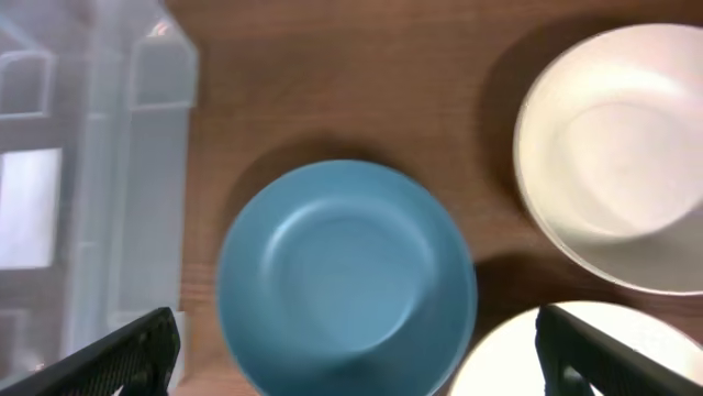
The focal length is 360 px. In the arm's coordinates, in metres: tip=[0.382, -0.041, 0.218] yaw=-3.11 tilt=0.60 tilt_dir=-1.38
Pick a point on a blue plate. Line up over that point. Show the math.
Blue plate: pixel (347, 279)
Going straight down, the gripper lands at: (377, 278)
Offset right in the picture ≈ -0.027 m
Offset up in the picture ≈ -0.002 m
Picture right, in the arm's axes = (cos(yaw), sin(yaw)) = (cos(-3.11), sin(-3.11)) = (-1.000, -0.032)
Picture up, in the arm's axes = (-sin(yaw), cos(yaw)) = (0.032, -1.000)
Move = offset right × picture right + offset up × picture up = -0.027 × (-1.000, -0.032) + (-0.002) × (0.032, -1.000) = (0.027, 0.003) m
New position = tip + move = (0.382, -0.041) + (0.027, 0.003) = (0.409, -0.038) m
Distance to move = √(0.027² + 0.003²) = 0.027 m
Lined up before the move (within 0.02 m)? 0.027 ≥ 0.02, so no
